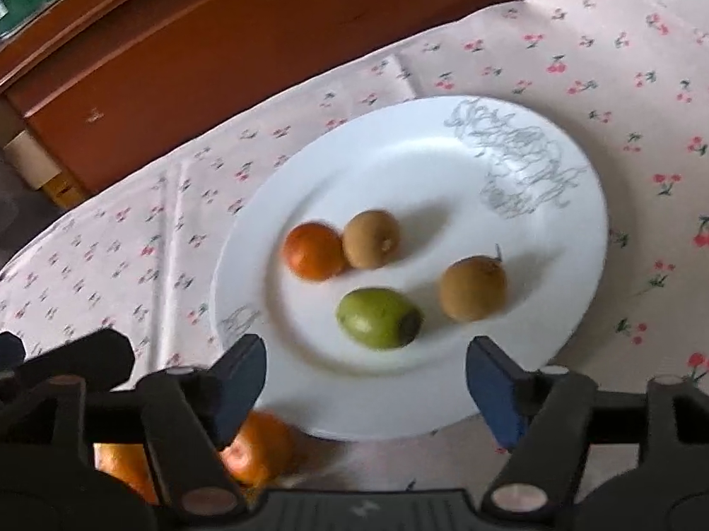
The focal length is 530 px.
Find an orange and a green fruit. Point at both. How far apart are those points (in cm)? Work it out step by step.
Orange: at (312, 251), depth ≈ 25.6 cm
Green fruit: at (379, 316), depth ≈ 21.4 cm
Offset in the image plane ≈ 4.0 cm
Depth offset = 25.6 - 21.4 = 4.2 cm
Distance = sqrt(offset in the image plane^2 + depth offset^2) = sqrt(4.0^2 + 4.2^2) = 5.8 cm
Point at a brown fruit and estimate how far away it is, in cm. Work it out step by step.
Position in the image: (370, 238)
Edge pixels: (364, 211), (380, 268)
Apparent span = sqrt((380 - 364)^2 + (268 - 211)^2) = 59 px
True span ≈ 2.8 cm
Depth = focal length * true span / apparent span = 530 * 2.8 / 59 = 25.2 cm
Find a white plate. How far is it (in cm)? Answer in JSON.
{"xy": [512, 165], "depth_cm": 26.5}
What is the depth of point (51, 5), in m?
0.310
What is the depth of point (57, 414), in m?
0.072
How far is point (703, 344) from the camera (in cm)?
17.2
